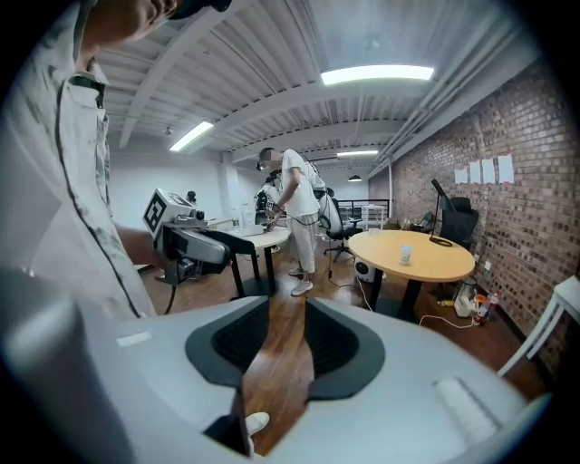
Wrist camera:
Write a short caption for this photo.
Gripper's view of a brick-walled workspace
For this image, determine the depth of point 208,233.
That's 0.24 m.
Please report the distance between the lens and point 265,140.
About 3.36 m from the camera.
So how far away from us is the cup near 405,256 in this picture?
I'd say 0.60 m.
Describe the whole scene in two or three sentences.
A wide-angle view from a gripper shows an indoor workspace with a wooden floor, a brick wall on the right and a white ceiling with strip lights. A person in light clothing leans over a table in the middle, while another person stands close to the camera on the left. A round wooden-topped table with a white cup on it stands to the right, with dark office chairs nearby.
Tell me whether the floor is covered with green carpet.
No, the floor is brown wood or a wood-like surface.
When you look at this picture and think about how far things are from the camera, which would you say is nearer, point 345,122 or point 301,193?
Closer: point 301,193
